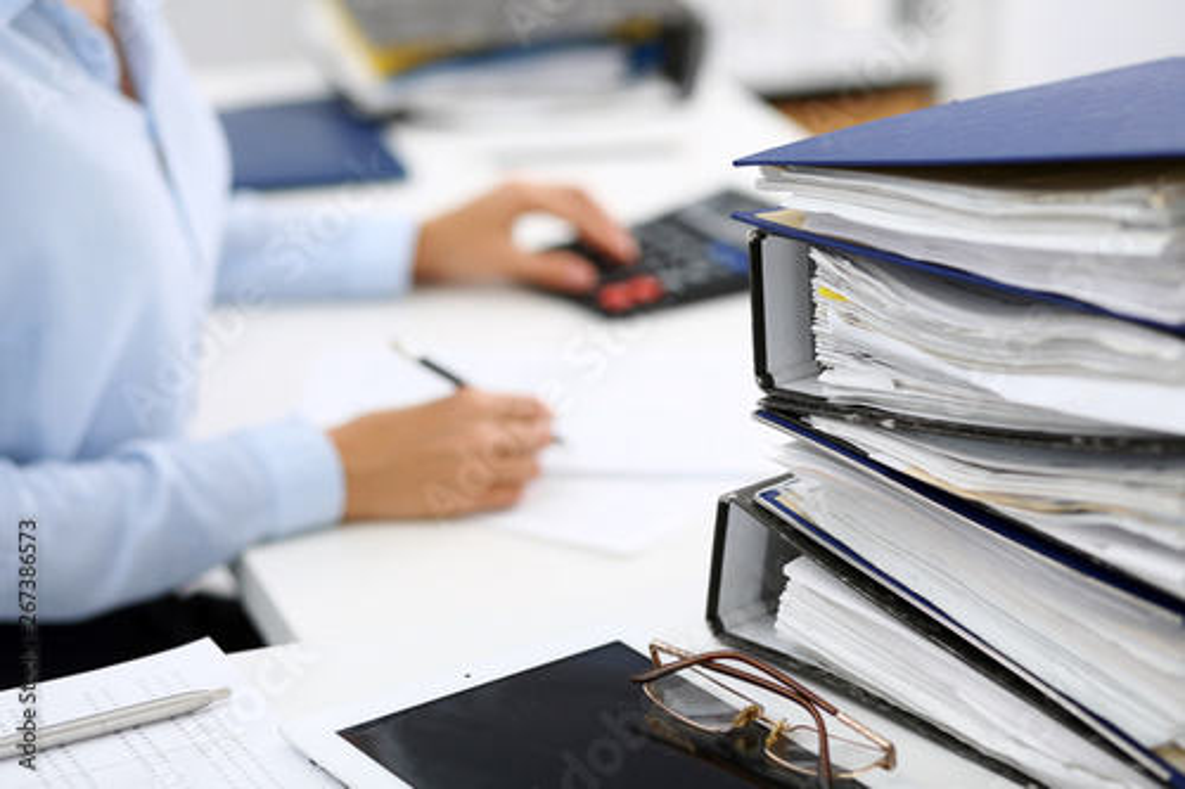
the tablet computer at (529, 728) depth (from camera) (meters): 0.880
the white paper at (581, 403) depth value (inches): 47.6
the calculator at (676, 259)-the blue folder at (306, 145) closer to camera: calculator
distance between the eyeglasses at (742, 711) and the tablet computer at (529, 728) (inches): 3.5
